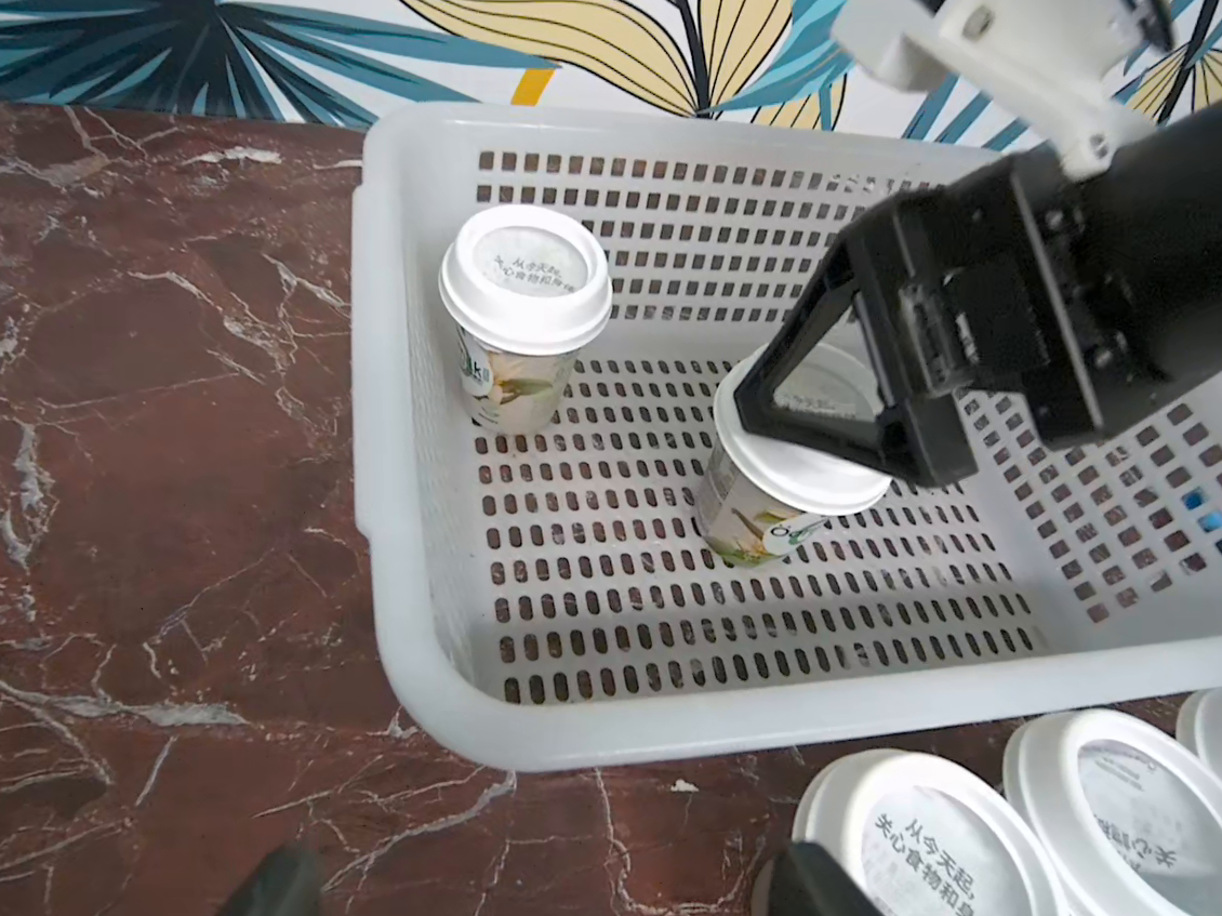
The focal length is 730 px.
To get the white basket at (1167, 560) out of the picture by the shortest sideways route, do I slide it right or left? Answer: Right
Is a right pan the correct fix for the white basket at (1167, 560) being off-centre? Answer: Yes
